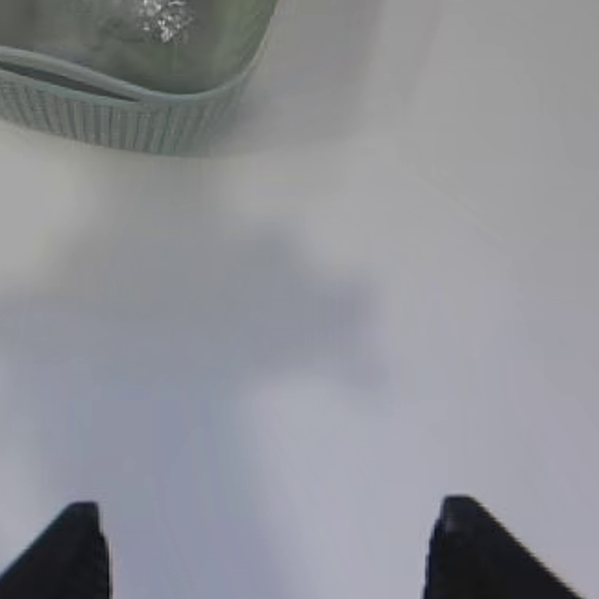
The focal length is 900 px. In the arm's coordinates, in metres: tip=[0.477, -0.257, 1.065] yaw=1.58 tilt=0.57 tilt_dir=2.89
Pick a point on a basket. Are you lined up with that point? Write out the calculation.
Basket: at (50, 93)
Where the gripper would land: (146, 469)
Gap right in the picture ≈ -0.041 m
Gap up in the picture ≈ 0.143 m
Picture right, in the arm's axes = (cos(yaw), sin(yaw)) = (cos(1.58), sin(1.58)) = (-0.009, 1.000)
Picture up, in the arm's axes = (-sin(yaw), cos(yaw)) = (-1.000, -0.009)
Move = gap right * picture right + gap up * picture up = -0.041 * (-0.009, 1.000) + 0.143 * (-1.000, -0.009) = (-0.143, -0.042) m
Target = tip + move = (0.477, -0.257) + (-0.143, -0.042) = (0.334, -0.299) m
Length of the move = sqrt((-0.143)^2 + (-0.042)^2) = 0.149 m
Lined up (within 0.02 m)? 0.149 >= 0.02, so no
